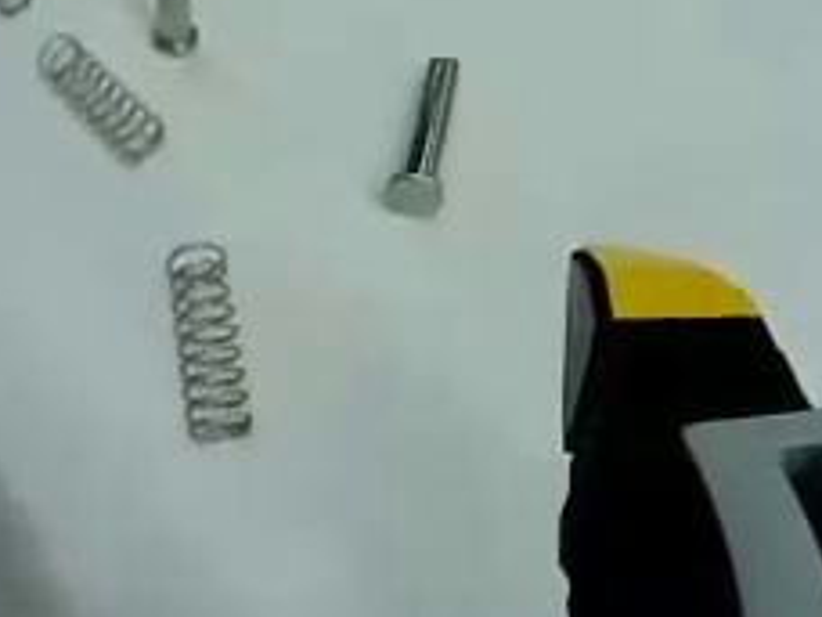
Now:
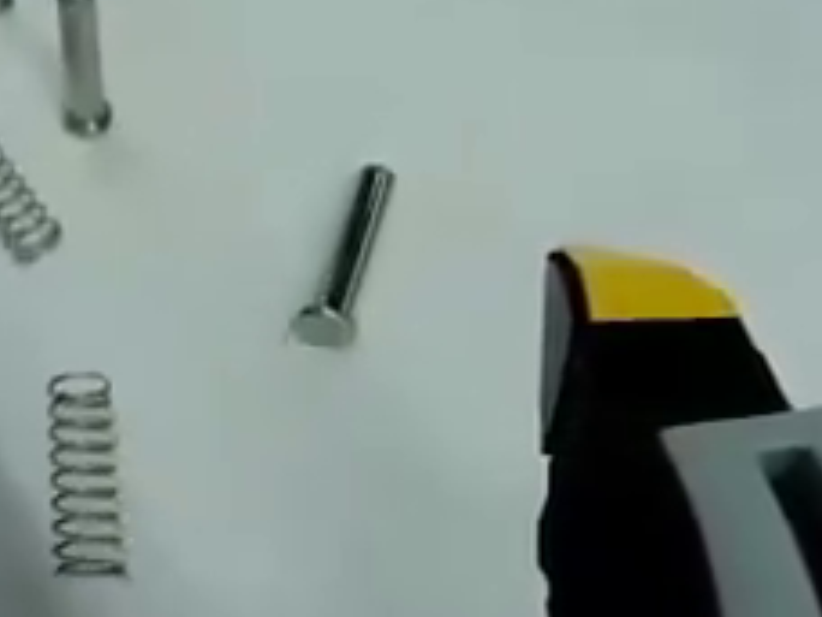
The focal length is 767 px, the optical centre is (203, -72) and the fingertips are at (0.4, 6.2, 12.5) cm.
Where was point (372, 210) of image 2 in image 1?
[441, 93]
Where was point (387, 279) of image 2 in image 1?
[462, 152]
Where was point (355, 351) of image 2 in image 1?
[441, 219]
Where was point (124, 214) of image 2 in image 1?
[220, 116]
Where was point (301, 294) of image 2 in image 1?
[387, 164]
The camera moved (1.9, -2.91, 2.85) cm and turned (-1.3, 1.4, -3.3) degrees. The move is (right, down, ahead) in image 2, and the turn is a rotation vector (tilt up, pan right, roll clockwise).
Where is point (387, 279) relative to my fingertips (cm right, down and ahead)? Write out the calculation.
In image 1: (462, 152)
Lens distortion: too large to triangulate
Depth ≈ 19.4 cm
Right of the camera ≈ 5.2 cm
Down from the camera ≈ 9.8 cm
From the fingertips = (right, down, depth) − fingertips = (5.2, 9.8, 19.4) − (0.4, 6.2, 12.5) = (4.8, 3.6, 6.9) cm
Between the fingers? no
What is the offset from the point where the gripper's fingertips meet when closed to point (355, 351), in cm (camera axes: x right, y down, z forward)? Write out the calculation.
In image 1: (441, 219)
Lens distortion: too large to triangulate
Depth ≈ 17.6 cm
Right of the camera ≈ 4.0 cm
Down from the camera ≈ 11.1 cm
From the fingertips = (right, down, depth) − fingertips = (4.0, 11.1, 17.6) − (0.4, 6.2, 12.5) = (3.6, 4.9, 5.1) cm
Between the fingers? no
